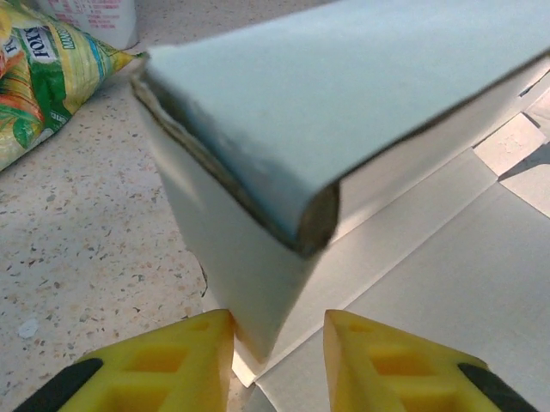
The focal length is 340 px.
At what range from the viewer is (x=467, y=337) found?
0.153 metres

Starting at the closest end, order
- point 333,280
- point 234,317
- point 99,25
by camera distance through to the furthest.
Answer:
1. point 234,317
2. point 333,280
3. point 99,25

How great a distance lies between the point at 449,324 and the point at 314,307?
6.5cm

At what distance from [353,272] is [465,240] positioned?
69 mm

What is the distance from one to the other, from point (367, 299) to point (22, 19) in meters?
0.245

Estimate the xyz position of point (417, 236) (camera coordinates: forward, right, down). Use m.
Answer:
(0.180, 0.077, 0.017)

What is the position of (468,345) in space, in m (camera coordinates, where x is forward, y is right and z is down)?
(0.151, 0.089, 0.064)

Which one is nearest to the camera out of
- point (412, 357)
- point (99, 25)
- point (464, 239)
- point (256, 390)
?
point (412, 357)

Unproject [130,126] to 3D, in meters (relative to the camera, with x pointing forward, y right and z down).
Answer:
(0.220, -0.096, -0.052)

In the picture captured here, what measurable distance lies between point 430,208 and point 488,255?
0.038 meters

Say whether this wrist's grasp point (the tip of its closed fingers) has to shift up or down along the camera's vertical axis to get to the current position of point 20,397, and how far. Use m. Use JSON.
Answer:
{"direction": "down", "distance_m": 0.037}

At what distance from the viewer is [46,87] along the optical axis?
18.8 cm

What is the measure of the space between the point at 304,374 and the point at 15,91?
209 millimetres

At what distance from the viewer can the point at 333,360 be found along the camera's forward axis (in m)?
0.080

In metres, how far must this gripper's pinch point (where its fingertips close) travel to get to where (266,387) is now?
0.055

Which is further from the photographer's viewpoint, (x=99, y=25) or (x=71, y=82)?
(x=99, y=25)

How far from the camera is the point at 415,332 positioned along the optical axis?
15.2 cm

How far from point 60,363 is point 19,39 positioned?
0.564ft

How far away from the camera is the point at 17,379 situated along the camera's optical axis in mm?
126

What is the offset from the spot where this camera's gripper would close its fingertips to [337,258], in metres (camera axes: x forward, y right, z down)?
(0.076, 0.030, -0.007)

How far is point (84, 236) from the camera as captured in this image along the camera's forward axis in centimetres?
16.7

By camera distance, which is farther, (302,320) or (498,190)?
(498,190)

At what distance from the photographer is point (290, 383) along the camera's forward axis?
134 millimetres

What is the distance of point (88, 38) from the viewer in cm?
20.0

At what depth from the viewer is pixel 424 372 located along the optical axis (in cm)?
6.3

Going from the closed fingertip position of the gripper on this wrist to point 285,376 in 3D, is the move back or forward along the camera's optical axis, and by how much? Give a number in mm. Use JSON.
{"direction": "forward", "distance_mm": 42}
